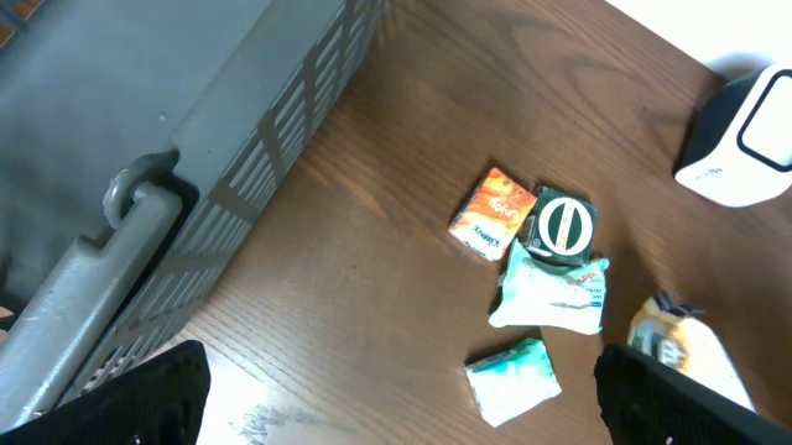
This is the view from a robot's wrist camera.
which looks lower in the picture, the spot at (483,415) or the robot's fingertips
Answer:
the spot at (483,415)
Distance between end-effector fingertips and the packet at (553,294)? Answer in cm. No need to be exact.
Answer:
31 cm
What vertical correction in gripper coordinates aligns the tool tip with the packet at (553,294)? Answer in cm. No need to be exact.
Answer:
down 15 cm
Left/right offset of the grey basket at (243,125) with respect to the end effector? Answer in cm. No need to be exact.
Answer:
left 4 cm
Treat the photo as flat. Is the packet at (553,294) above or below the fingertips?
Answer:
above
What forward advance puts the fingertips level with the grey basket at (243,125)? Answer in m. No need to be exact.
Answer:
0.04 m
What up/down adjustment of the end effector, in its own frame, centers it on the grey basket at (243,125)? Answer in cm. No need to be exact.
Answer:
up 5 cm
